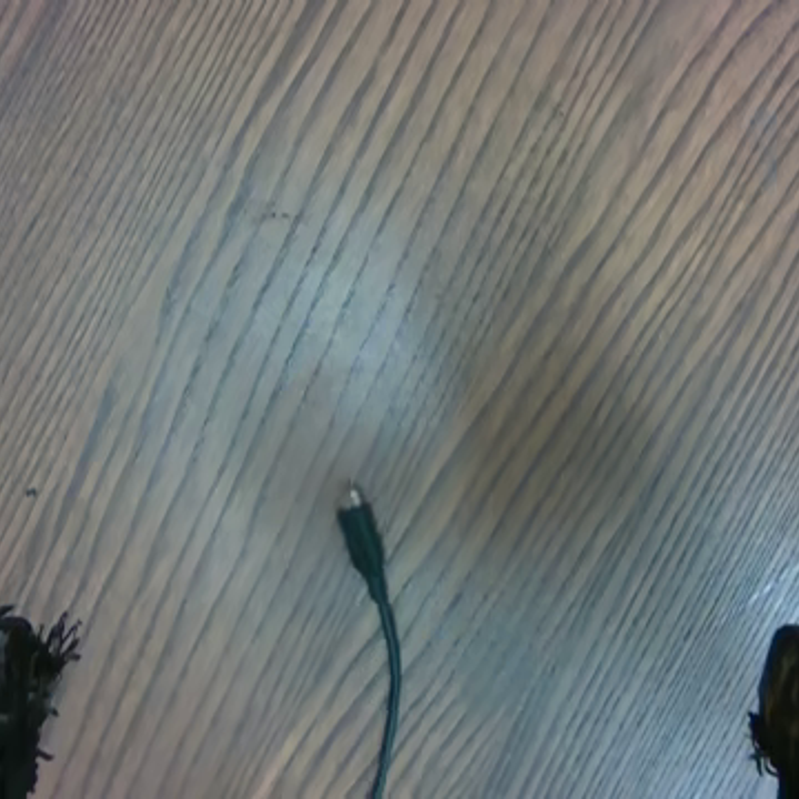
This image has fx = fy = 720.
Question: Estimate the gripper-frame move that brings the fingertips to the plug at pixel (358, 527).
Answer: Left 2.2 cm, down 8.3 cm and forward 15.0 cm

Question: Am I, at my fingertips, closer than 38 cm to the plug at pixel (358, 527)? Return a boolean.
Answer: True

